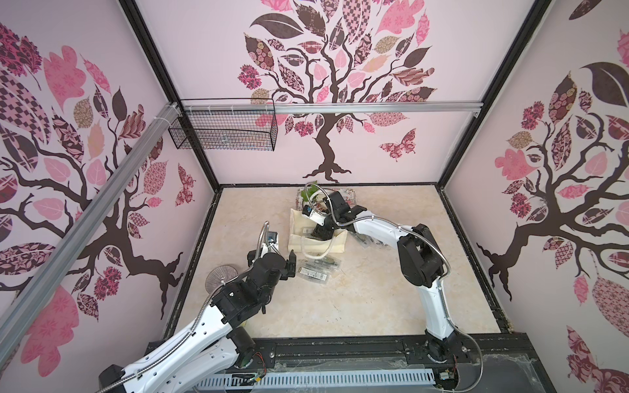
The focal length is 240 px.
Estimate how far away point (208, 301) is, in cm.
50.2
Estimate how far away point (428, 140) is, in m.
1.114
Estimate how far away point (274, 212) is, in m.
1.126
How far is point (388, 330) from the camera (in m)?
0.799
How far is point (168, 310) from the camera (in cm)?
87.2
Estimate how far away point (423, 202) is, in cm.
117.4
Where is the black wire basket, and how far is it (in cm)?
(200, 127), 97.7 cm
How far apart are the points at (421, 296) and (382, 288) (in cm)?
28.5
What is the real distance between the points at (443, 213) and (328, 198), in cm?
65.3
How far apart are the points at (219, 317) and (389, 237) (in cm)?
42.5
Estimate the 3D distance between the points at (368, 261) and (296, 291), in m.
0.308
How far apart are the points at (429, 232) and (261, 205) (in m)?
0.810
